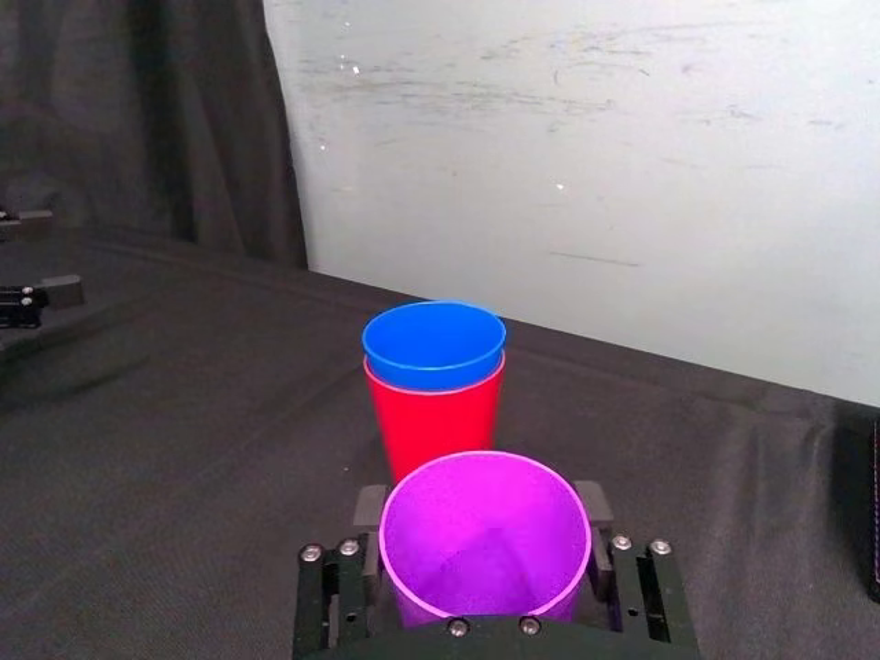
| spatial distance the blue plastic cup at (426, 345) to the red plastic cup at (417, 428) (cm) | 6 |
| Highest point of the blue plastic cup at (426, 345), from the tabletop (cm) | 9 |
